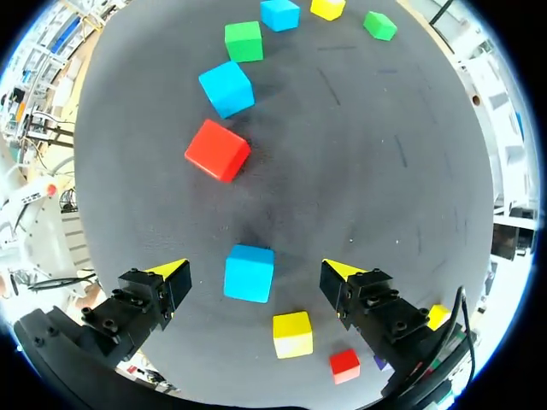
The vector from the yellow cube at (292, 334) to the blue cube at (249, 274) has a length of 0.064 m.
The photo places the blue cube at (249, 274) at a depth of 0.102 m.
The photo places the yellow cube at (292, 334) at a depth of 0.106 m.
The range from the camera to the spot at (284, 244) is 0.133 m.
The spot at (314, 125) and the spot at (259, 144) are 0.046 m apart.
